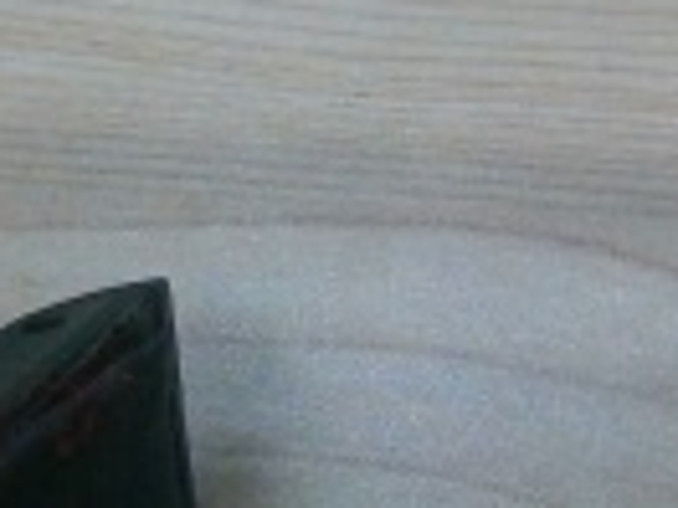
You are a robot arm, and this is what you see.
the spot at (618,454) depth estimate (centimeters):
11
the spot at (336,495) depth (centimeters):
12
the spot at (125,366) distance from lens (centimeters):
9
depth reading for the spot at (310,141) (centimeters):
14
